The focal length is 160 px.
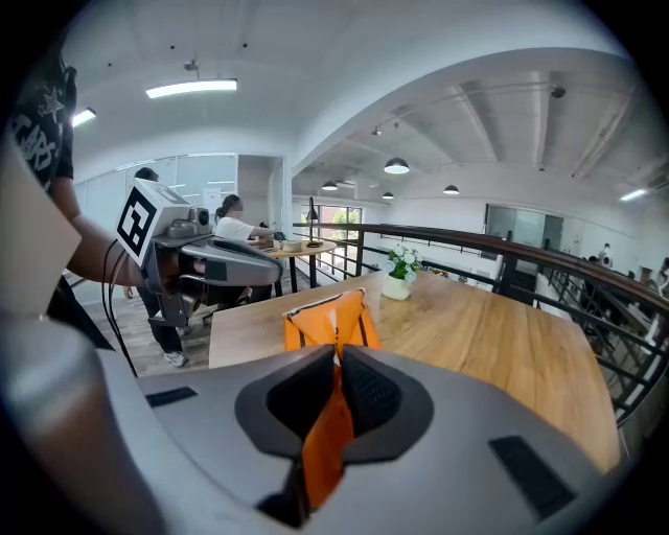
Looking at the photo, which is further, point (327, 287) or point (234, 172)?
point (234, 172)

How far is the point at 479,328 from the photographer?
0.358 meters

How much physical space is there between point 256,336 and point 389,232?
49.07 inches

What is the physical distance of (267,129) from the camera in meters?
2.363

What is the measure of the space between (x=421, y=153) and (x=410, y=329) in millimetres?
5978

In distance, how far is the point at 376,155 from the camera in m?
4.708

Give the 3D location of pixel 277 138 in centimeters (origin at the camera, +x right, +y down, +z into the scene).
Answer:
(-118.3, -254.6, 253.0)

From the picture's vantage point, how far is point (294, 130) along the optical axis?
258.2cm

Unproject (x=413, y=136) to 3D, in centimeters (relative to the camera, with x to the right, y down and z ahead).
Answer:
(209.0, -356.2, 335.5)

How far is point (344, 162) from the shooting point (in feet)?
17.931

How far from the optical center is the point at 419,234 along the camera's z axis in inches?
41.75

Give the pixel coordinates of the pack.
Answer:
(327, 319)

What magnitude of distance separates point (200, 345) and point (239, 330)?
1850mm

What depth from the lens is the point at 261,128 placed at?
231.3cm

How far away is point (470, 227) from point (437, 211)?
1.451 meters

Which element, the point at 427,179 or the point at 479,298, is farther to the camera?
the point at 427,179

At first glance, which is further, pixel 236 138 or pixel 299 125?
pixel 299 125

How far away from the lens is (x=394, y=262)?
49.5 cm
